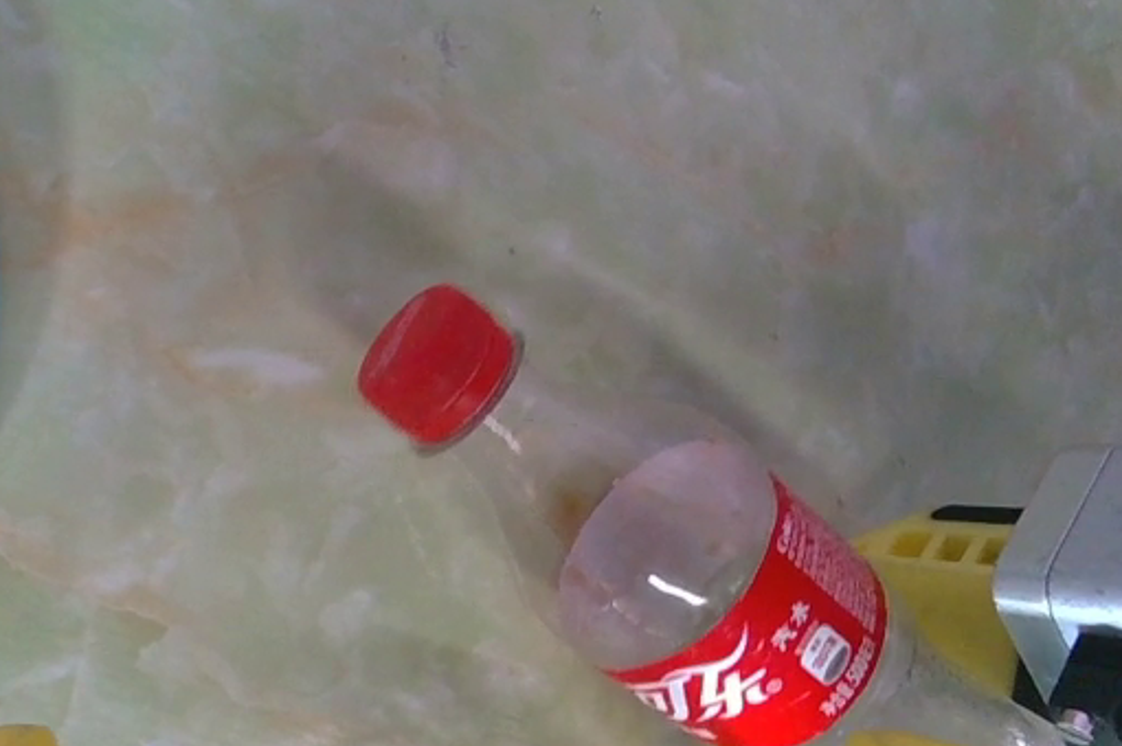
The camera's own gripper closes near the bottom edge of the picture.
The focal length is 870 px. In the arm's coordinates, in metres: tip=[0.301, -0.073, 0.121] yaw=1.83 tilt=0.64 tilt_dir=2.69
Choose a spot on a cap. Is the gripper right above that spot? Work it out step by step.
Cap: pixel (440, 363)
Where the gripper would land: (239, 561)
Gap right in the image ≈ 0.027 m
Gap up in the image ≈ 0.043 m
Image right, in the arm's axes = (cos(yaw), sin(yaw)) = (cos(1.83), sin(1.83)) = (-0.256, 0.967)
Image up, in the arm's axes = (-sin(yaw), cos(yaw)) = (-0.967, -0.256)
Move = gap right · image right + gap up · image up = 0.027 · (-0.256, 0.967) + 0.043 · (-0.967, -0.256) = (-0.048, 0.015) m
Goal = tip + move = (0.301, -0.073) + (-0.048, 0.015) = (0.253, -0.058) m
Length of the move = √((-0.048)² + 0.015²) = 0.050 m
Lined up (within 0.02 m)? 0.050 ≥ 0.02, so no
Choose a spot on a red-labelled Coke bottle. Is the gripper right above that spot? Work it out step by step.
Red-labelled Coke bottle: pixel (688, 571)
Where the gripper would land: (239, 561)
Gap right in the image ≈ 0.084 m
Gap up in the image ≈ 0.000 m
Image right, in the arm's axes = (cos(yaw), sin(yaw)) = (cos(1.83), sin(1.83)) = (-0.256, 0.967)
Image up, in the arm's axes = (-sin(yaw), cos(yaw)) = (-0.967, -0.256)
Move = gap right · image right + gap up · image up = 0.084 · (-0.256, 0.967) + 0.000 · (-0.967, -0.256) = (-0.022, 0.081) m
Goal = tip + move = (0.301, -0.073) + (-0.022, 0.081) = (0.279, 0.008) m
Length of the move = √((-0.022)² + 0.081²) = 0.084 m
Lined up (within 0.02 m)? 0.084 ≥ 0.02, so no
